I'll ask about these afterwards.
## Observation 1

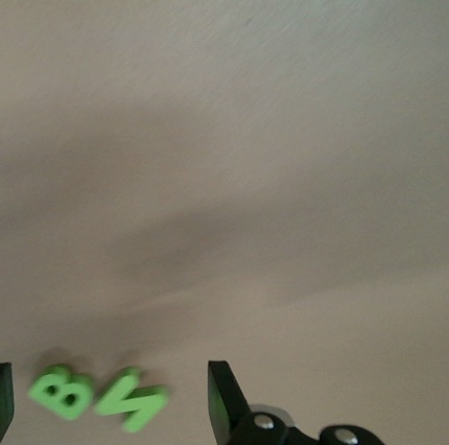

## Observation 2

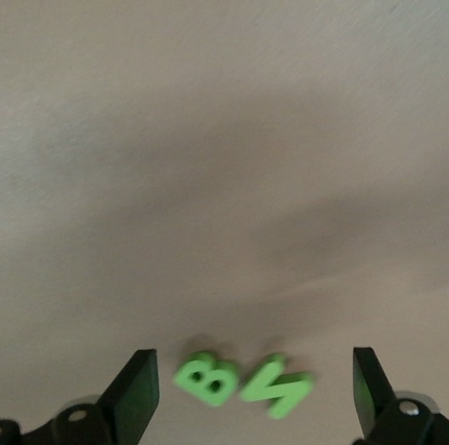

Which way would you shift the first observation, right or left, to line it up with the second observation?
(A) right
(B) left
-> A
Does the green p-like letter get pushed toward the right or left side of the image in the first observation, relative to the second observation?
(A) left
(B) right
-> A
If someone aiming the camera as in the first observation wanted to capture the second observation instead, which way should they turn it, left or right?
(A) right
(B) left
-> B
